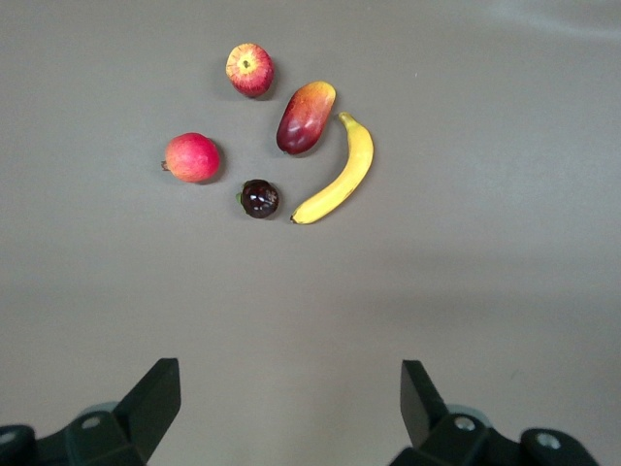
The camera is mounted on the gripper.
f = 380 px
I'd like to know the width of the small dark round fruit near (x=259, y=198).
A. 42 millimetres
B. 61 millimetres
B

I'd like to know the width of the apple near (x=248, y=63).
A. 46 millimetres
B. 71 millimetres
B

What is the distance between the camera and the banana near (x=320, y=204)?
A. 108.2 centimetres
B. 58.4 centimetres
B

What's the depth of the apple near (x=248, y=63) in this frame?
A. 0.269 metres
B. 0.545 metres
B

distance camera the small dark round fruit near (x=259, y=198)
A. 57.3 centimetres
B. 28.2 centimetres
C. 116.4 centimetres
A

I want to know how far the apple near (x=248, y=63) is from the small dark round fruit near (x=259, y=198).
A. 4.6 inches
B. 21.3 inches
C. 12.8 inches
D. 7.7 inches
D

